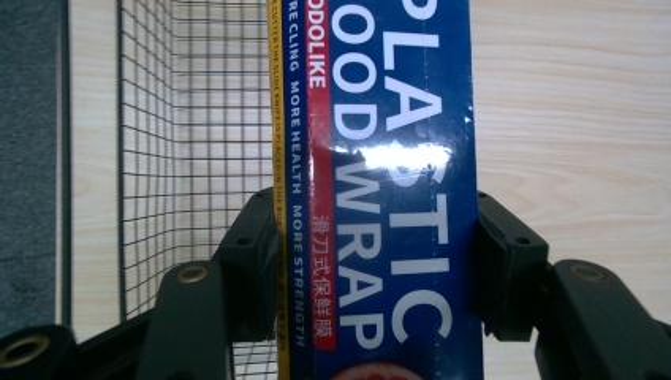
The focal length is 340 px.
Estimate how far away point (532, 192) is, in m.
0.286
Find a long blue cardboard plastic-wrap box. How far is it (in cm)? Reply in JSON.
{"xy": [371, 87], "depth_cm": 7.5}
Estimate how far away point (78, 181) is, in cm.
25.0
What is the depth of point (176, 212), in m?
0.256
